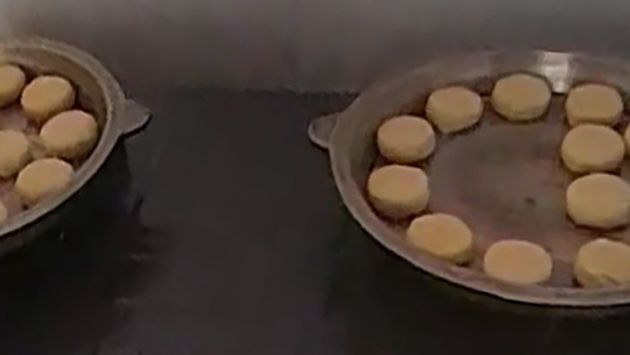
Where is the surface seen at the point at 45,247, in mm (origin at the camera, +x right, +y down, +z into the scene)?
(-188, 49, 679)

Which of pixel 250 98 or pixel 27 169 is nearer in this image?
pixel 27 169

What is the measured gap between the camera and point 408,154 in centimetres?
68.3

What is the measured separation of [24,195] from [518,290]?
1.106ft

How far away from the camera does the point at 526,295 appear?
53.8cm

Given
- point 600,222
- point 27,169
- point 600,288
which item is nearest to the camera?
point 600,288

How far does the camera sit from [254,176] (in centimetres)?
72.1

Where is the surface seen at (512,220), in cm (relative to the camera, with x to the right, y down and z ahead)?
(12.9, 2.8, 66.1)

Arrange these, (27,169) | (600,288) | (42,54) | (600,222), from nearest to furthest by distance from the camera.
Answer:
(600,288) < (600,222) < (27,169) < (42,54)

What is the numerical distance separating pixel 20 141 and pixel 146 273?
0.138m

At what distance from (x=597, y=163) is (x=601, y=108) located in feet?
0.140

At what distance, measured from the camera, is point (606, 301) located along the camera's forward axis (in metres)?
0.547

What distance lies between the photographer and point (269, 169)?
71.0 cm

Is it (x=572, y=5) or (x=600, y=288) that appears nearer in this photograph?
(x=600, y=288)

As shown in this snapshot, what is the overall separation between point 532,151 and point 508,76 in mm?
60

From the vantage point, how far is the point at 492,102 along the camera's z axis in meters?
0.720

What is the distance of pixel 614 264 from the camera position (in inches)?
22.49

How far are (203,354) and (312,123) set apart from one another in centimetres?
17.8

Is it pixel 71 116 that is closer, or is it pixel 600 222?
pixel 600 222

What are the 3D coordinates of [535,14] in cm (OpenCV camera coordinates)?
(19.2, -14.2, 87.0)

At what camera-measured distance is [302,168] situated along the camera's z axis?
0.681 metres

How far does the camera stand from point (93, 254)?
67.2 cm
